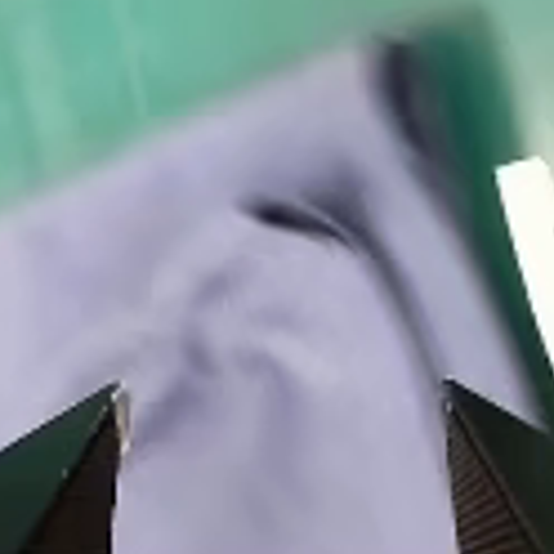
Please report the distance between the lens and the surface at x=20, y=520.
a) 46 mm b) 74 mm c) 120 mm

c

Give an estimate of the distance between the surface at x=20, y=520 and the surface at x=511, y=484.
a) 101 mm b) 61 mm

b

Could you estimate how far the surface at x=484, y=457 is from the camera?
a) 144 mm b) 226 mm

a

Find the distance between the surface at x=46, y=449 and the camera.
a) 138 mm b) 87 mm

a

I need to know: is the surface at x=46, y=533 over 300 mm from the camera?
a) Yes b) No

b

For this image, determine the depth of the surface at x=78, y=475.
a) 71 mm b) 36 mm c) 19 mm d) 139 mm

d

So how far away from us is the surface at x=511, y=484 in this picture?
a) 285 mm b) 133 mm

b

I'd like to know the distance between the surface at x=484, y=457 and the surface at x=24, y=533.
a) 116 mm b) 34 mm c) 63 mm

c

